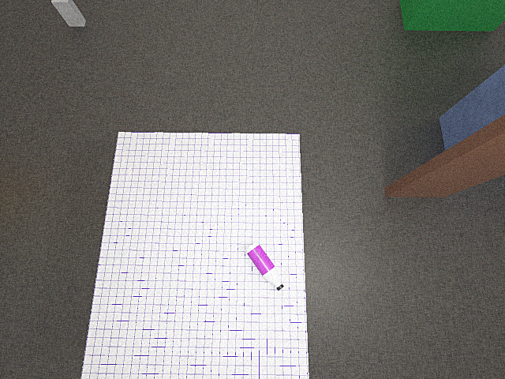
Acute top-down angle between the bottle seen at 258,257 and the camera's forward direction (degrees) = 36 deg
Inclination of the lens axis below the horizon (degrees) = 74 deg
